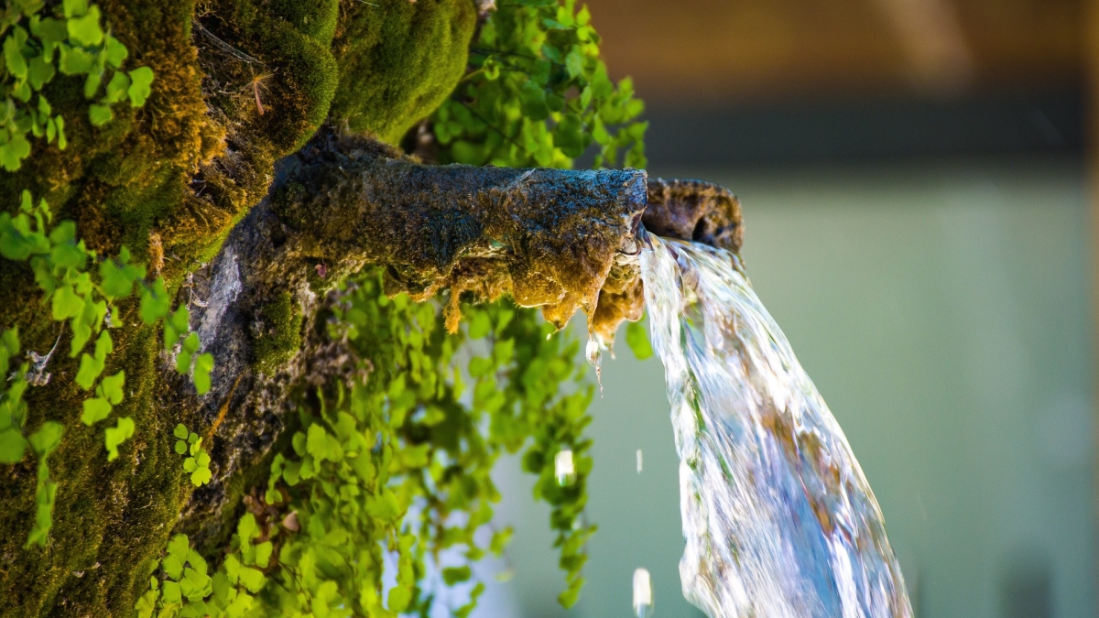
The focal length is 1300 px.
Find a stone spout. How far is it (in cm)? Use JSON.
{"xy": [418, 260], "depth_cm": 66.3}
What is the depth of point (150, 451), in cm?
61.1
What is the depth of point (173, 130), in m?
0.567
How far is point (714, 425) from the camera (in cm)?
72.4
